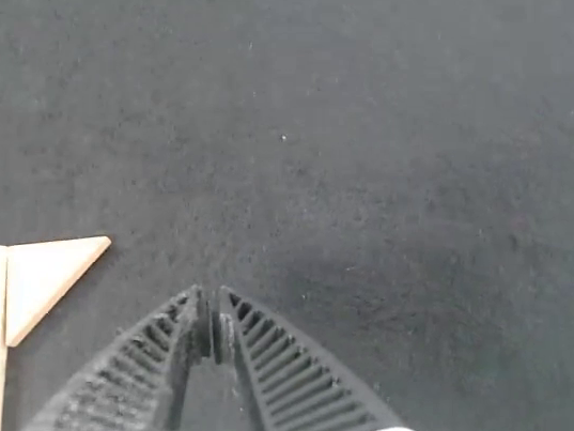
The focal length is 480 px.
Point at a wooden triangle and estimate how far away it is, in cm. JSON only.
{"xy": [45, 275], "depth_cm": 17.2}
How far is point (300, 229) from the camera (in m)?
0.19
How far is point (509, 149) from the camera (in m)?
0.21
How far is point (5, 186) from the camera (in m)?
0.19
